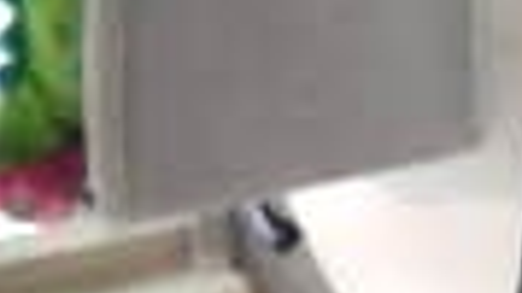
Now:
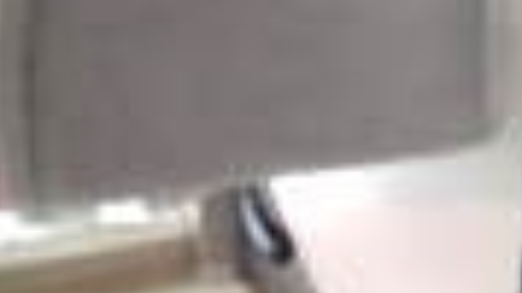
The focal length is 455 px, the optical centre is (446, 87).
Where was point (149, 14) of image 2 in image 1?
[212, 76]
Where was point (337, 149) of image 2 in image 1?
[356, 167]
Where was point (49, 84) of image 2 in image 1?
[140, 138]
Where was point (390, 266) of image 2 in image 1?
[392, 255]
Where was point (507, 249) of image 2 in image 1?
[505, 245]
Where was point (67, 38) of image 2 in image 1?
[151, 100]
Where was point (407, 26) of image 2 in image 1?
[408, 63]
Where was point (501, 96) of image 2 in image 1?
[485, 114]
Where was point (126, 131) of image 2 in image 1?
[199, 167]
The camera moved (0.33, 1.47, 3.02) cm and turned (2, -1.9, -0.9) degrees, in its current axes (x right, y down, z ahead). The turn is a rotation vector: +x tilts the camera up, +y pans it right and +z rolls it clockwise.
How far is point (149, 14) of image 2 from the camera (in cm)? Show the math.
In image 1: (212, 76)
Lens distortion: too large to triangulate
Estimated depth ~ 8.1 cm
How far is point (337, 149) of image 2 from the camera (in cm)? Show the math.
In image 1: (356, 167)
Lens distortion: small
Without the rotation = (356, 167) rotated by (-2, 1.9, 0.9) degrees = (370, 182)
Disparity in x = 370 - 337 = 33 px
Pixels from centre = 370 - 446 = -76 px
Depth = (focal length * move right - pixels from centre * move ahead) / disparity = (455 * 0.33 - (-76) * 3.02) / 33 = (150.15 - (-229.52)) / 33 = 379.67 / 33 = 11.5 cm
